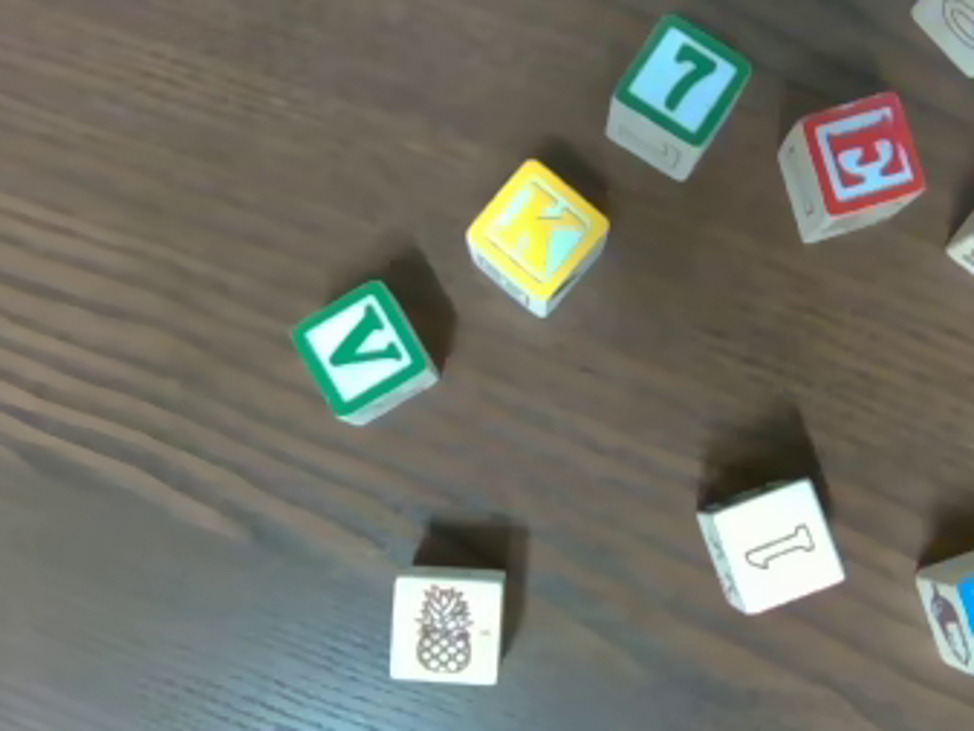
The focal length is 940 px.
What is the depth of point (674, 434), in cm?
29.3
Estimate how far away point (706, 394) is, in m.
0.29
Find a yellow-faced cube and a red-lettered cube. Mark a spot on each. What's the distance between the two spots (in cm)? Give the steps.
Yellow-faced cube: pixel (541, 229), depth ≈ 26.5 cm
Red-lettered cube: pixel (848, 151), depth ≈ 26.4 cm
Difference in the image plane ≈ 8.9 cm
Depth difference = 26.5 - 26.4 = 0.1 cm
Total distance = √(difference in the image plane² + depth difference²) = √(8.9² + 0.1²) = 8.9 cm
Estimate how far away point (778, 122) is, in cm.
29.5
